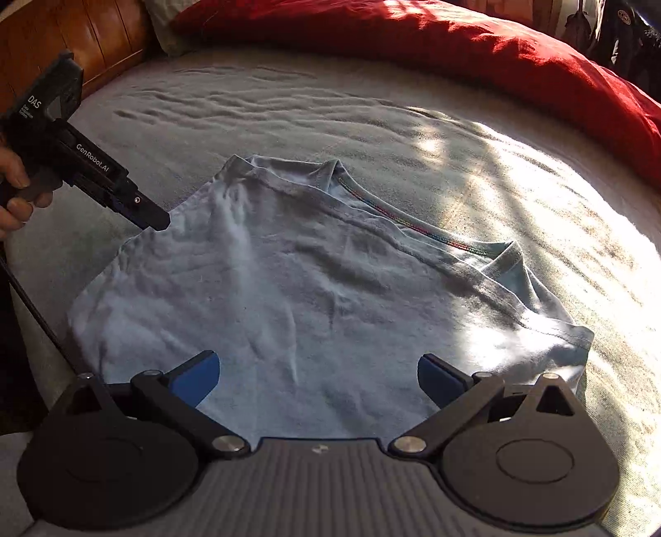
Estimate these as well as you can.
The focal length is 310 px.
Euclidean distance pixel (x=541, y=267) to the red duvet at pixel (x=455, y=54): 48.4 cm
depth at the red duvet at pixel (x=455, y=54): 42.7 cm
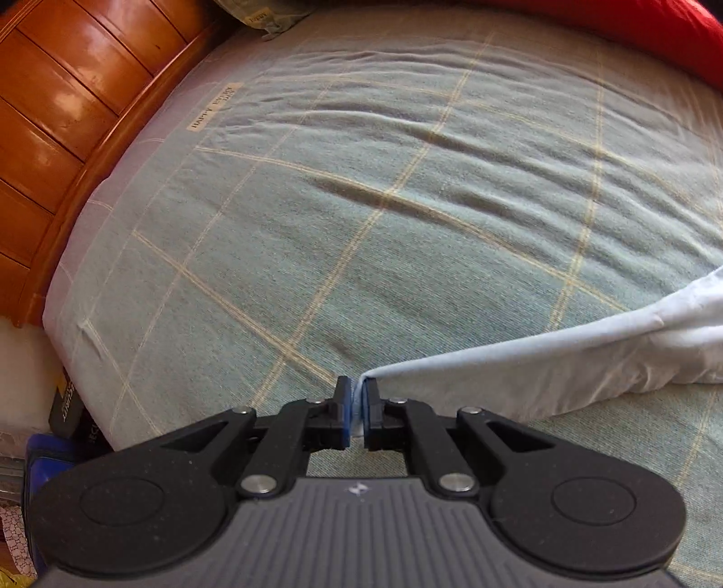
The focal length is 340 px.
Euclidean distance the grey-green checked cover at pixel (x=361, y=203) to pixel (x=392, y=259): 6.3 cm
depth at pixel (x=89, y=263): 41.3 cm
